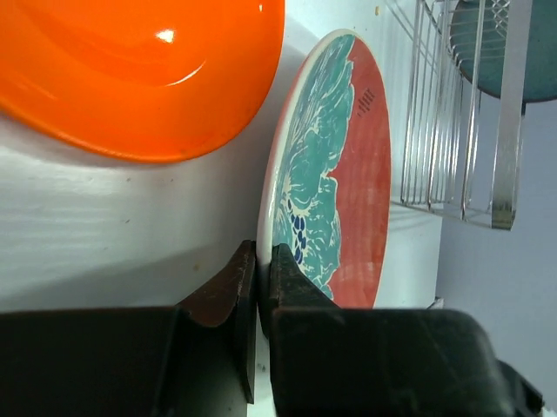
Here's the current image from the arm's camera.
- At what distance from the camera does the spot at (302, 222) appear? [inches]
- 7.6 in, roughly.
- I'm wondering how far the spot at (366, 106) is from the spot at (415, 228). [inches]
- Roughly 11.7 in in a straight line.
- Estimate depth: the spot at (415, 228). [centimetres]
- 48.2 cm from the camera.
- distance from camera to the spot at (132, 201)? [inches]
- Roughly 5.0 in from the viewpoint.
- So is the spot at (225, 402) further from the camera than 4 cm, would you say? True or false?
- true
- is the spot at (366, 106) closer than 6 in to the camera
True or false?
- false
